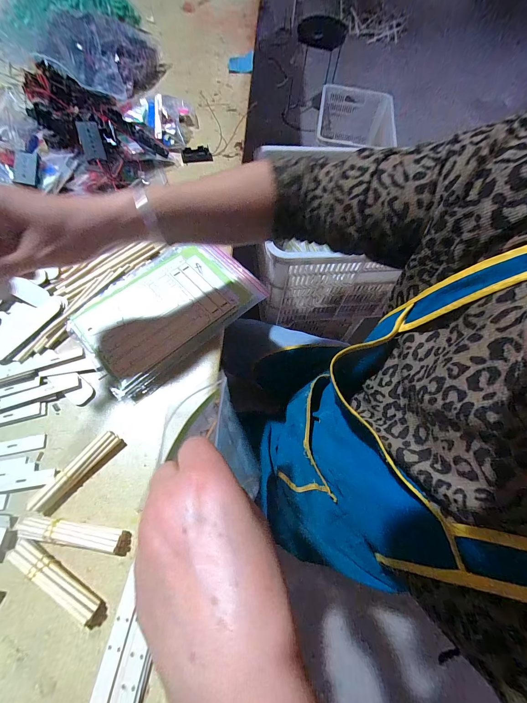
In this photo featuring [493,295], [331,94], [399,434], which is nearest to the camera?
[493,295]

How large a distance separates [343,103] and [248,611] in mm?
2511

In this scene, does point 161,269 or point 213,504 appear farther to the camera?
point 161,269

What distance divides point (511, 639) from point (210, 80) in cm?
107.5

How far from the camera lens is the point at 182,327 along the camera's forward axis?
0.374 meters

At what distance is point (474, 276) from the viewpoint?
0.676ft

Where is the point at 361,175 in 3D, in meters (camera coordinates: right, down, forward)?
(0.094, -0.168, 0.258)

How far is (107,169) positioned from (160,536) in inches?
22.41

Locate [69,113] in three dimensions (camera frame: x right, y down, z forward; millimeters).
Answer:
(-319, -393, 447)

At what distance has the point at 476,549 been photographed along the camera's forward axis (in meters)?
0.176

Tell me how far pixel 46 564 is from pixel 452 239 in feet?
1.551

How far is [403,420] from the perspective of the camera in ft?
0.844

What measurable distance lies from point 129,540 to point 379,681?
1016mm

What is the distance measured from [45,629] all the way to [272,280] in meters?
0.665

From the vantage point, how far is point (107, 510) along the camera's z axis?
299mm

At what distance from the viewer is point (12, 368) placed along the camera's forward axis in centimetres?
35.4

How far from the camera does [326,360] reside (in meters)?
0.580

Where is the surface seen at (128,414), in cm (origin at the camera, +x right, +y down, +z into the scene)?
(-17.0, 8.0, 34.2)

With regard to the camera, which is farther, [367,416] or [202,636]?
[367,416]

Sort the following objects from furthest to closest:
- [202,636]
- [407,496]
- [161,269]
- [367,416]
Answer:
1. [161,269]
2. [367,416]
3. [407,496]
4. [202,636]

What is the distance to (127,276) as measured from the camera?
413 mm

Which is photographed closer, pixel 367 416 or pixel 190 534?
pixel 190 534

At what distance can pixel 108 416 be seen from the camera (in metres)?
0.340
